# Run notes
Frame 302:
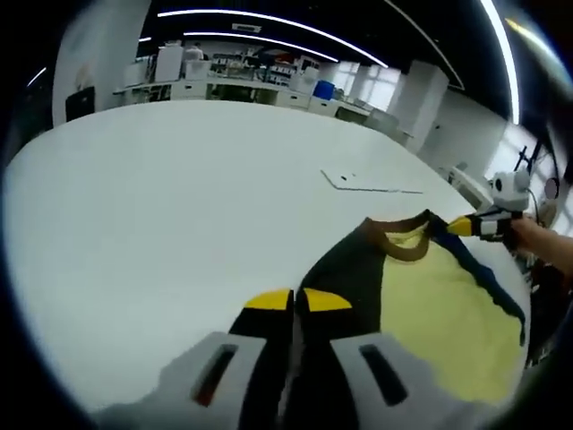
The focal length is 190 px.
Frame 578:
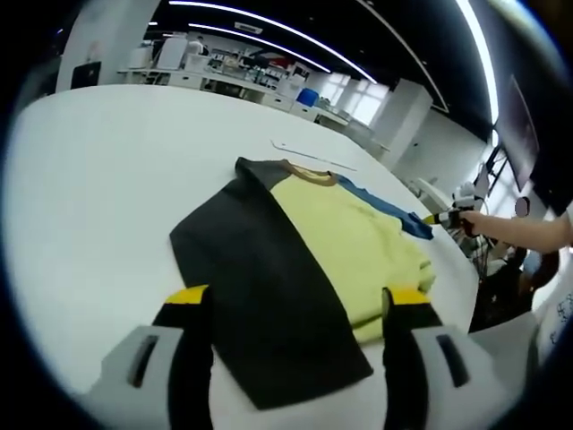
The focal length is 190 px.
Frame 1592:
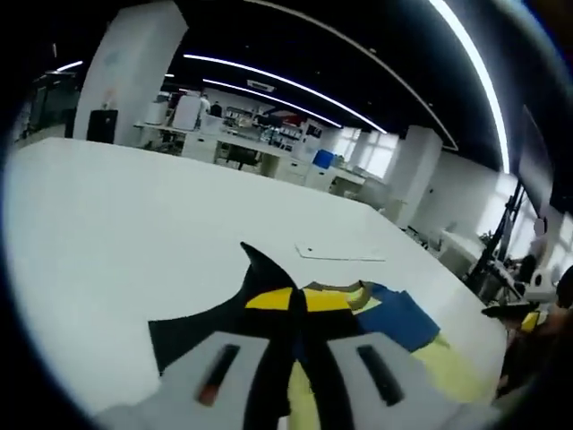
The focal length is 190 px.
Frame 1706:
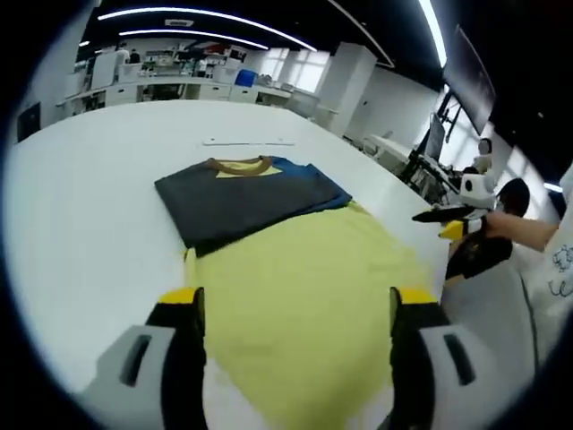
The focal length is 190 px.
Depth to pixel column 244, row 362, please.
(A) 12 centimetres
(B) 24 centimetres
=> (A)
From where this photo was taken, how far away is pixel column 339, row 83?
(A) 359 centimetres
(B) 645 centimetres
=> (A)
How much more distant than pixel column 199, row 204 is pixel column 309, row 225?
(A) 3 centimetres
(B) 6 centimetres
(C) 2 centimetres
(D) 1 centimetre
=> (B)
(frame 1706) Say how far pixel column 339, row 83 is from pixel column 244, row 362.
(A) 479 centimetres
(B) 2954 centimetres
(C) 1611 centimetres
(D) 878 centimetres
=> (A)
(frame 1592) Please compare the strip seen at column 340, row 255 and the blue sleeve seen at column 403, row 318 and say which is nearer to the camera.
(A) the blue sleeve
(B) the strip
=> (A)
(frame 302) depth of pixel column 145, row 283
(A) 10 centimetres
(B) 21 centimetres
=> (A)
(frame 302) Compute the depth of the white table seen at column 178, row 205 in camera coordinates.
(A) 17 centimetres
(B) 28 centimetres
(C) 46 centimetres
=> (A)
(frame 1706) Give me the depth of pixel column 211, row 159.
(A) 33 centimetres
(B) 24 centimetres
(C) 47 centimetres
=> (A)
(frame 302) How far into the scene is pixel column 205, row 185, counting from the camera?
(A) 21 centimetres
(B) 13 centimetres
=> (A)
